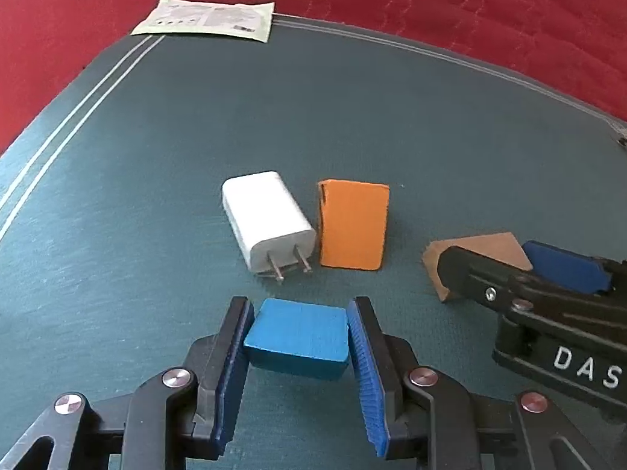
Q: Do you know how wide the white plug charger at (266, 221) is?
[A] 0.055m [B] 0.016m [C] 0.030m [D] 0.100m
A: C
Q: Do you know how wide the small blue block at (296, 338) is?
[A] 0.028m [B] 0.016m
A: A
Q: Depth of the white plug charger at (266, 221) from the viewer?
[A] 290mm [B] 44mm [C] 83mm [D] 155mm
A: D
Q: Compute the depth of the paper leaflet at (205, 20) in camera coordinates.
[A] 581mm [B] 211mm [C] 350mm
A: C
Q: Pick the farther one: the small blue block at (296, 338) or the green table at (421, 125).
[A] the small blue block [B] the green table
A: B
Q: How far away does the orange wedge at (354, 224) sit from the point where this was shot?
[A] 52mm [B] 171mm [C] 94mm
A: B
